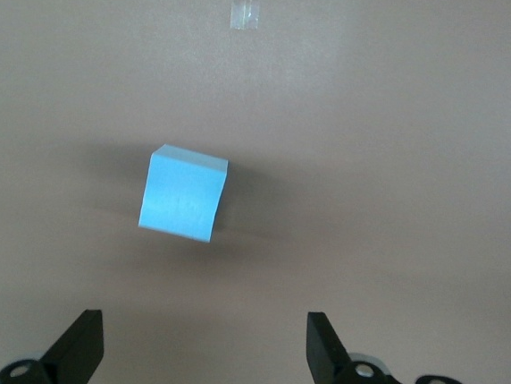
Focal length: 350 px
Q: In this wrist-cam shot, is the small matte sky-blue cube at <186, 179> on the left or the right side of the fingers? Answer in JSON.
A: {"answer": "left"}
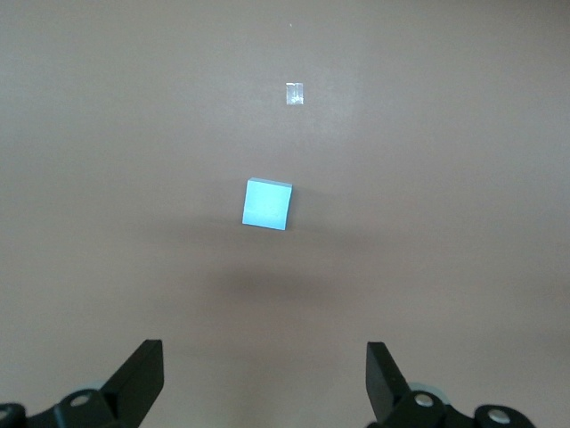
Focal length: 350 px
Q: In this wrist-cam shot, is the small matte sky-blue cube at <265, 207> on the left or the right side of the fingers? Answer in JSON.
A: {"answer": "left"}
